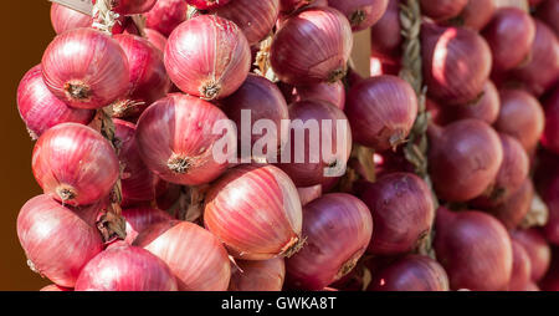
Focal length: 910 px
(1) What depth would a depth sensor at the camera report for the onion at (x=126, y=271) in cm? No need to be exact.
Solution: 55 cm.
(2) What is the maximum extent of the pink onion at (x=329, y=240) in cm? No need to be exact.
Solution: 8 cm.
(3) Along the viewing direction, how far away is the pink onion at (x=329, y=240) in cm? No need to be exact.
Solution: 66 cm.
